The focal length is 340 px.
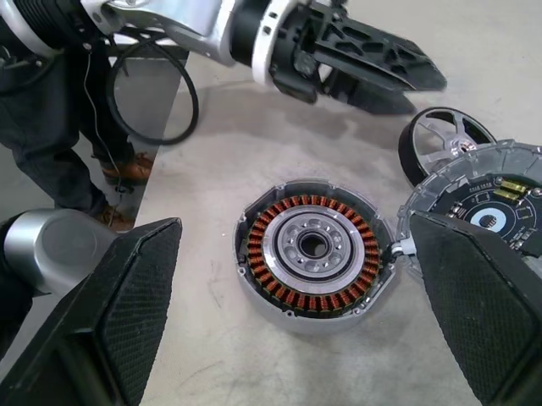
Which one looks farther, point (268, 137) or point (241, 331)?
point (268, 137)

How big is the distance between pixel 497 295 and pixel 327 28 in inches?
7.24

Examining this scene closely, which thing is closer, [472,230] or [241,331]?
[472,230]

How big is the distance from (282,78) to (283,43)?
0.82 inches

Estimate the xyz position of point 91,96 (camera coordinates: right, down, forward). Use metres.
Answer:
(-0.428, -0.251, 0.797)

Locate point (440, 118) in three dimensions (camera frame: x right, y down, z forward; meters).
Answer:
(0.136, -0.065, 0.261)

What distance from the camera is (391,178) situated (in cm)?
25.1

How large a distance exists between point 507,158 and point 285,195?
0.410 feet

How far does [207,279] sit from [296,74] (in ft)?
0.46

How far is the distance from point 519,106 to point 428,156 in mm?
144

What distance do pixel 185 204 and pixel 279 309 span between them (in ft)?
0.36

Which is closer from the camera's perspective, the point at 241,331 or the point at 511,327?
the point at 511,327

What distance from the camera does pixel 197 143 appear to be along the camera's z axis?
283 mm

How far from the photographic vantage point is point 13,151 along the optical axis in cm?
79.0

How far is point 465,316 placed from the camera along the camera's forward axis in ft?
0.24

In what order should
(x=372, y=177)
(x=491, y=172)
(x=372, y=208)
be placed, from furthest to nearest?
(x=372, y=177), (x=372, y=208), (x=491, y=172)

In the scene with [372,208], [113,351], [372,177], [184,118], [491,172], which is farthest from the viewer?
[184,118]

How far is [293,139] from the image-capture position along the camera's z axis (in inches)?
11.14

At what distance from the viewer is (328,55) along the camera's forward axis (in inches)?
8.05

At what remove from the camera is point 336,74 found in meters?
0.23

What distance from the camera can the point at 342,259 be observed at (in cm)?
19.1

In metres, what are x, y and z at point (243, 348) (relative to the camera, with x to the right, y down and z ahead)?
(-0.013, 0.080, 0.179)

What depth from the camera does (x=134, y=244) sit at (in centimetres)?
7.5
